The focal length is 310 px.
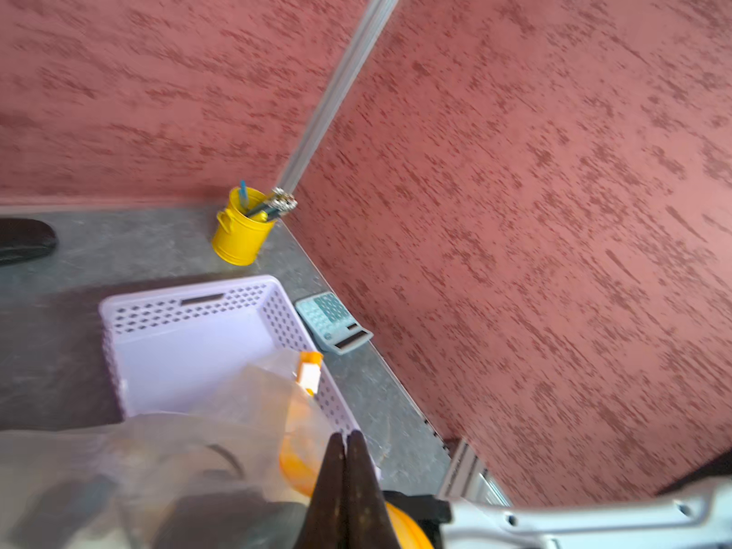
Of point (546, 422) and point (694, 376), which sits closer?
point (694, 376)

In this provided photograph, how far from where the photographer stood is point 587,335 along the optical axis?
55.5 centimetres

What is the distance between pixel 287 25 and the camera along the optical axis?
20.62 inches

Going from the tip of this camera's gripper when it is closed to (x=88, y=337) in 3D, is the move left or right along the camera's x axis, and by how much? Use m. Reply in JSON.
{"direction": "left", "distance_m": 0.358}

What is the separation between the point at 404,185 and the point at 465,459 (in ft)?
1.852

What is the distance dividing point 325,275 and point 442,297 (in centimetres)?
32.4

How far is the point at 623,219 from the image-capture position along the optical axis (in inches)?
19.78

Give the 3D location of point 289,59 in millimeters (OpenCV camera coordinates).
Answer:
(-146, -382, 573)

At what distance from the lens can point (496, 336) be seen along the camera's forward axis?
2.073ft

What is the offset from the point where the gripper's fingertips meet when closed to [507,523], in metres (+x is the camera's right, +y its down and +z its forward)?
(0.093, 0.095, 0.103)

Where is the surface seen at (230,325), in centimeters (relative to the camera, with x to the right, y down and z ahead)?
(-23.5, 8.2, 51.9)

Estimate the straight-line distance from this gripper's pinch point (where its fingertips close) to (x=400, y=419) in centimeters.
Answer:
58.8

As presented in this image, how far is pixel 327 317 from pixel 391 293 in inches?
6.74

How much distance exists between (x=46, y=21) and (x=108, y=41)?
0.059 m

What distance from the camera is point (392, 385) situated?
678 millimetres

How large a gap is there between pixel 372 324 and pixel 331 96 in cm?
51.5

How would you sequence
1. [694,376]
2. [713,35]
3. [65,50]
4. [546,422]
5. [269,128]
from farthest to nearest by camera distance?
[269,128]
[546,422]
[694,376]
[713,35]
[65,50]

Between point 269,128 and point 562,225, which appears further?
point 269,128

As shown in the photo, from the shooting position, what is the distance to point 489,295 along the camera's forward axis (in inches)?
24.63

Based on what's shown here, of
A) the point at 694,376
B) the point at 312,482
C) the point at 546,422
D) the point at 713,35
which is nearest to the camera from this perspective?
the point at 312,482

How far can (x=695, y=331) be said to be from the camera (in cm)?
48.6

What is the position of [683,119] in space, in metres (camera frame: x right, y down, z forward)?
(0.435, -0.200, 0.452)

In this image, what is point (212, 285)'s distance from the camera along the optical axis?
0.453 meters

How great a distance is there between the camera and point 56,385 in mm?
334

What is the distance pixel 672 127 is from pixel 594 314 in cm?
27.5

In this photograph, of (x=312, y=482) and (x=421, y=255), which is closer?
(x=312, y=482)

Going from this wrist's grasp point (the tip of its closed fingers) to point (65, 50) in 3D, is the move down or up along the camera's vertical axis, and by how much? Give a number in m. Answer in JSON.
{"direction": "up", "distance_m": 0.306}
